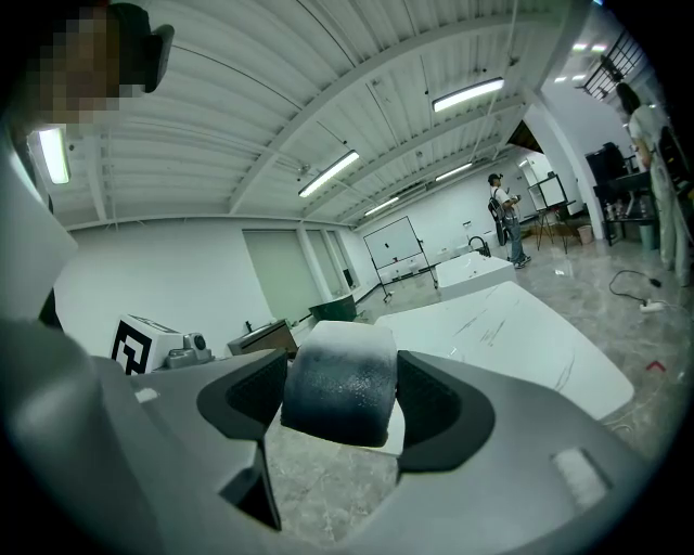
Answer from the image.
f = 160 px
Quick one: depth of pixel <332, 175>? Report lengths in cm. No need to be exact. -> 237 centimetres.
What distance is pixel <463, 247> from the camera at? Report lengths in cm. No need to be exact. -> 437 centimetres.
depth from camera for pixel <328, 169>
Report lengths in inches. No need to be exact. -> 88 inches.
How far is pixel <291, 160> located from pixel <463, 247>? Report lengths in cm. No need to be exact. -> 510 centimetres.
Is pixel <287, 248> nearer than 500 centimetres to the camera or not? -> Yes.
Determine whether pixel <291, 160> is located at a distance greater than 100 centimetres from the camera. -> Yes.
